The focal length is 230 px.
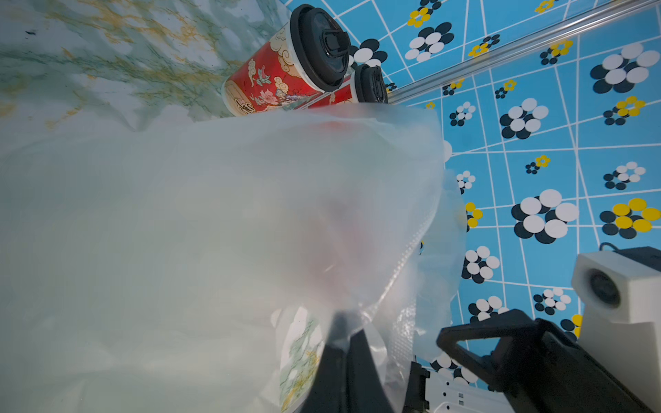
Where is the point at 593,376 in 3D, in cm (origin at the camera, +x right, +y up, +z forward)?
(16.6, -11.3, 15.2)

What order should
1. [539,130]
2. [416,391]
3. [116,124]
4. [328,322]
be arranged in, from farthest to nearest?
[539,130] > [416,391] > [116,124] > [328,322]

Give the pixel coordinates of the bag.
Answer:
[213,232]

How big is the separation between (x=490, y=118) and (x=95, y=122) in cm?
89.1

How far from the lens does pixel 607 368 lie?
15.8cm

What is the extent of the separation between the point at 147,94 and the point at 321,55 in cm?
20.6

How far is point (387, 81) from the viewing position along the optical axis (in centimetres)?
82.7

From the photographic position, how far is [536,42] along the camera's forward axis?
63.9 cm

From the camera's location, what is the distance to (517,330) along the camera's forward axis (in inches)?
7.51

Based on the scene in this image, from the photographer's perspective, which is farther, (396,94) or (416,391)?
(396,94)

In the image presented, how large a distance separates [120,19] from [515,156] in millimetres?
889

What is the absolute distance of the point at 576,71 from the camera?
61.4 cm

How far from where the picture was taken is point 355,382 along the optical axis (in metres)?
0.062

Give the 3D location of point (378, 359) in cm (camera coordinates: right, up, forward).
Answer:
(1.8, -7.5, 11.2)

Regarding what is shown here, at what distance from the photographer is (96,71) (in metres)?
0.234

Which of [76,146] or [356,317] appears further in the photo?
[76,146]

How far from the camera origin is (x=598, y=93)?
1.939ft

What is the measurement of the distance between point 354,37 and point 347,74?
11.49 inches
